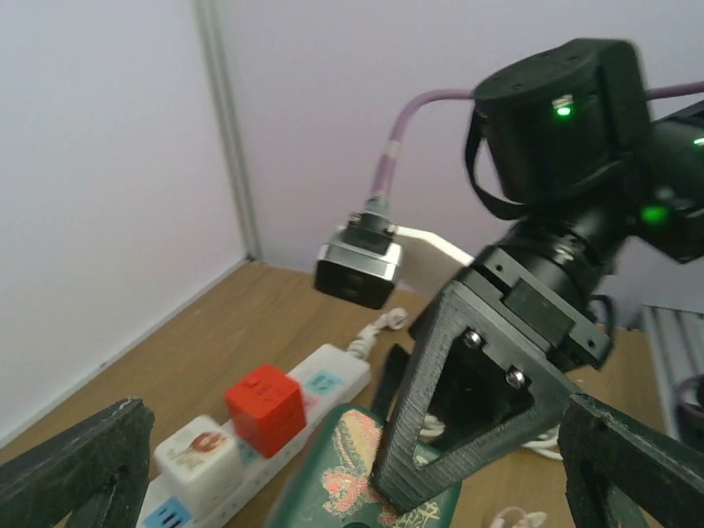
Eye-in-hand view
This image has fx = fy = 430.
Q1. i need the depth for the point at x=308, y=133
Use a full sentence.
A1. Measured from the camera, the point at x=308, y=133 is 0.756 meters away.

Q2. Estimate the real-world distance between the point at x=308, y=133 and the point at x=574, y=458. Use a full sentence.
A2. The point at x=574, y=458 lies at a distance from the point at x=308, y=133 of about 0.732 meters.

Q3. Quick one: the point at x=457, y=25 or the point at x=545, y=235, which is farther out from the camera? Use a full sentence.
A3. Looking at the point at x=545, y=235 and the point at x=457, y=25, the one further back is the point at x=457, y=25.

